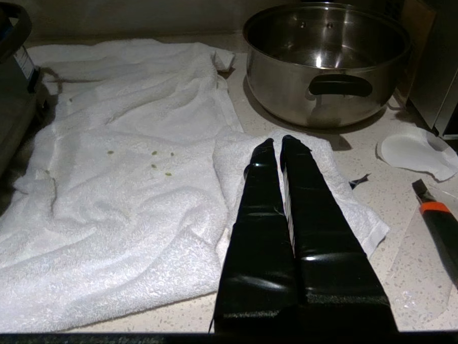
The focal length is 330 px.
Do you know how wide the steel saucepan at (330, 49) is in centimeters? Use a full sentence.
The real-world width of the steel saucepan at (330, 49) is close to 23 cm.
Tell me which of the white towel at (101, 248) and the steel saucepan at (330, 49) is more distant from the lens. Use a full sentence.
Between the steel saucepan at (330, 49) and the white towel at (101, 248), the one that lies farther from the camera is the steel saucepan.
